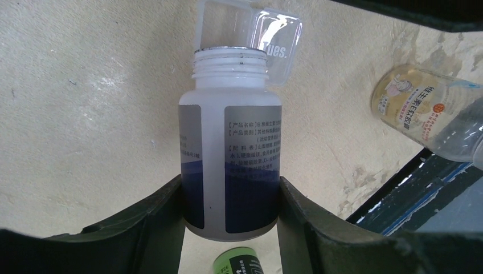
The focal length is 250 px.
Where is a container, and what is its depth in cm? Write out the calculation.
Position in the image: (426, 103)
Endpoints: (423, 145), (443, 75)
Apparent span = √((443 − 423)² + (145 − 75)²) = 73 px
True span ≈ 5.0 cm
Depth = focal length × true span / apparent span = 250 × 5.0 / 73 = 17.1 cm
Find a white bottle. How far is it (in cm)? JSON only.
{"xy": [230, 111], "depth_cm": 9.6}
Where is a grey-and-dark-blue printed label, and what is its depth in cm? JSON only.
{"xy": [252, 121], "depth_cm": 9.9}
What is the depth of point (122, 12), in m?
0.13
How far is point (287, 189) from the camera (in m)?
0.12
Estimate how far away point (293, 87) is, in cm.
18.0
